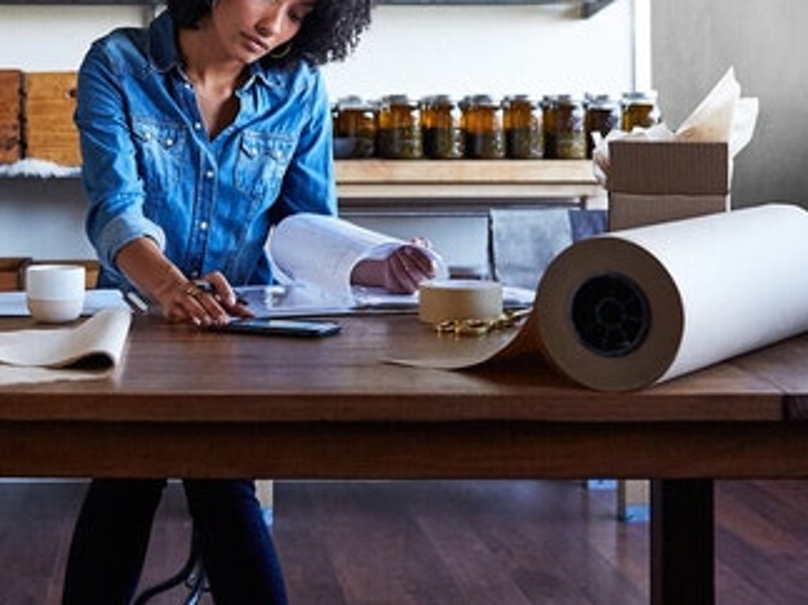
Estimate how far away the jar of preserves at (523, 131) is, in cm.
439.8
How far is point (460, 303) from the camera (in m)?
1.835
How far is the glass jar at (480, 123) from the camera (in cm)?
438.3
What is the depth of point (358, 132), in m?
4.445
